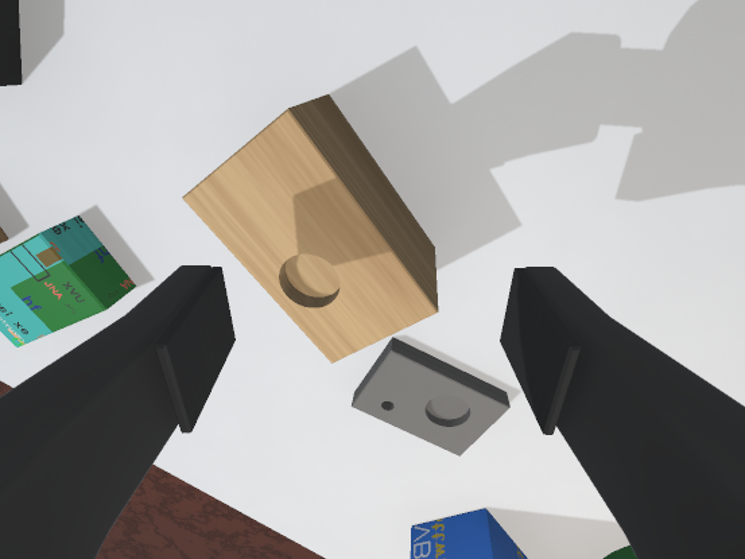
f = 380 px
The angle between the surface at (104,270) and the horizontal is 90 degrees.
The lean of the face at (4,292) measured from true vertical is 90 degrees.
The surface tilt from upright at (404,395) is 90 degrees.
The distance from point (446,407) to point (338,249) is 120 millimetres.
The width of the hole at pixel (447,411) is 22 millimetres.
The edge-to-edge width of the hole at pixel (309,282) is 19 millimetres.
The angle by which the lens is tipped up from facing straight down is 31 degrees.
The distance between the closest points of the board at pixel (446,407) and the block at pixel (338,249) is 30 millimetres.
